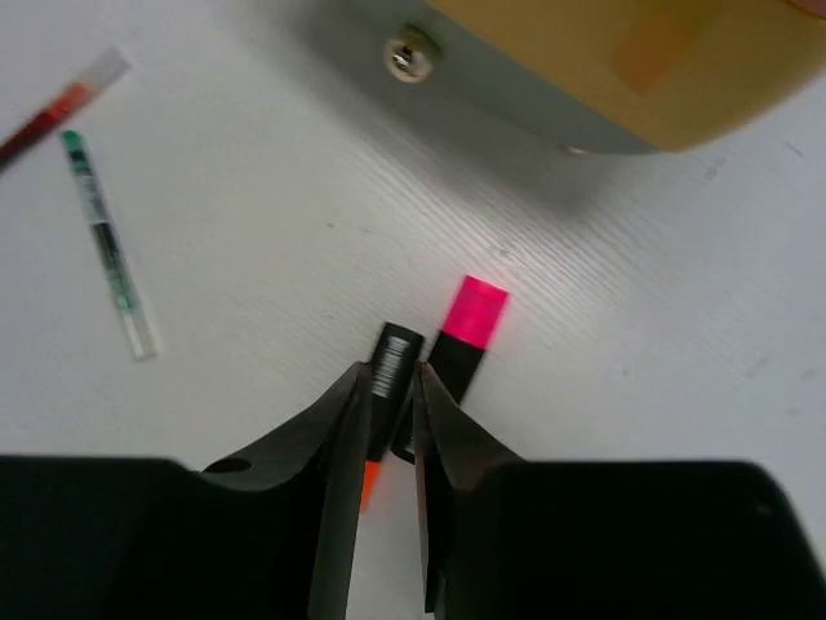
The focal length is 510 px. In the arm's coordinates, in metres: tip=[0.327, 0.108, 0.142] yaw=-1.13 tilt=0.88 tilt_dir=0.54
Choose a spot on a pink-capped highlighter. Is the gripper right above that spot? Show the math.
Pink-capped highlighter: at (469, 328)
Where the gripper would land: (428, 346)
Error right in the picture: about 0.021 m
Error up in the picture: about 0.010 m
Picture right, in the arm's axes = (cos(yaw), sin(yaw)) = (cos(-1.13), sin(-1.13)) = (0.427, -0.904)
Picture up, in the arm's axes = (-sin(yaw), cos(yaw)) = (0.904, 0.427)
Move = error right * picture right + error up * picture up = 0.021 * (0.427, -0.904) + 0.010 * (0.904, 0.427) = (0.018, -0.015) m
New position = tip + move = (0.327, 0.108) + (0.018, -0.015) = (0.345, 0.093) m
Distance to move = sqrt(0.018^2 + (-0.015)^2) = 0.023 m
Lined up (within 0.02 m)? 0.023 >= 0.02, so no
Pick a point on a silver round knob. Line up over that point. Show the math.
Silver round knob: at (411, 52)
Where the gripper would land: (428, 346)
Error right in the picture: about -0.004 m
Error up in the picture: about 0.128 m
Picture right, in the arm's axes = (cos(yaw), sin(yaw)) = (cos(-1.13), sin(-1.13)) = (0.427, -0.904)
Picture up, in the arm's axes = (-sin(yaw), cos(yaw)) = (0.904, 0.427)
Move = error right * picture right + error up * picture up = -0.004 * (0.427, -0.904) + 0.128 * (0.904, 0.427) = (0.114, 0.058) m
New position = tip + move = (0.327, 0.108) + (0.114, 0.058) = (0.441, 0.166) m
Distance to move = sqrt(0.114^2 + 0.058^2) = 0.128 m
Lined up already (within 0.02 m)? 0.128 >= 0.02, so no
